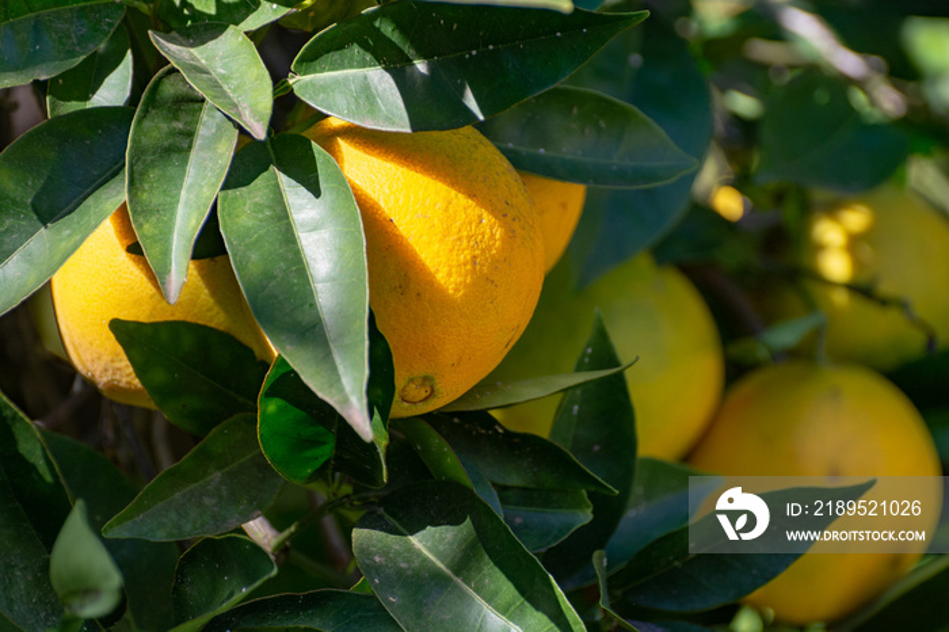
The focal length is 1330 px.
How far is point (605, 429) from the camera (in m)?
0.51
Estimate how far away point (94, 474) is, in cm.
46.8
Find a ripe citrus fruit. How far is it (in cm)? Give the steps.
Location: (439, 251)
Endpoints: (412, 134), (472, 384)
Size in the image = √((472 - 412)² + (384 - 134)²) = 257 px
Real size ≈ 7.3 cm
Distance from the camera = focal length × real size / size in the image = 1330 × 7.3 / 257 = 37.8 cm
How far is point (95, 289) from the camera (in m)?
0.41
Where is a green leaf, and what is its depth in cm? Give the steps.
Location: (303, 265)
Endpoints: (265, 143), (365, 438)
Size in the image = √((365 - 265)² + (438 - 143)²) = 311 px
Real size ≈ 8.1 cm
Distance from the camera = focal length × real size / size in the image = 1330 × 8.1 / 311 = 34.6 cm
